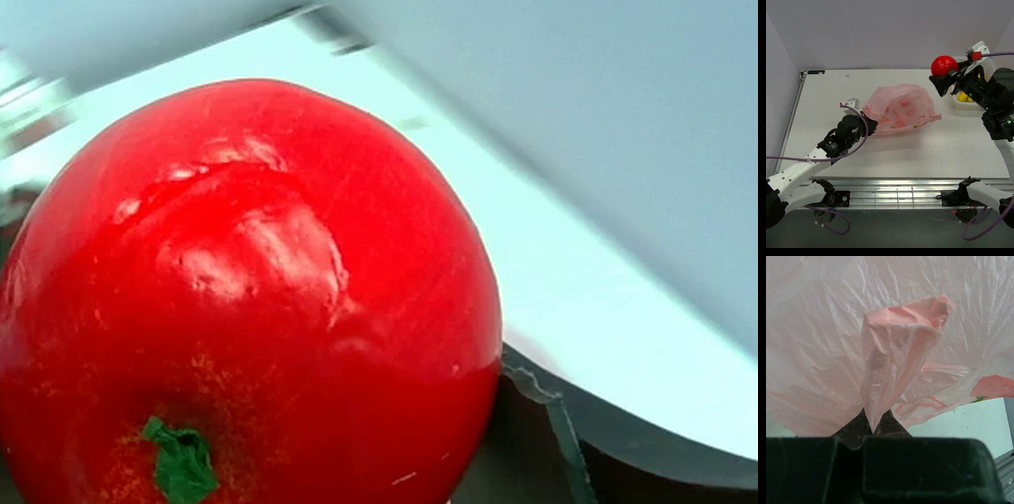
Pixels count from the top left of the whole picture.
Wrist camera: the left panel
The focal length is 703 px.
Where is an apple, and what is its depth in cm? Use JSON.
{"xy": [245, 331], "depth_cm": 8.1}
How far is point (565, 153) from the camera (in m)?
0.800
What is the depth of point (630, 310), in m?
0.680
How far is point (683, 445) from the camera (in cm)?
8.0
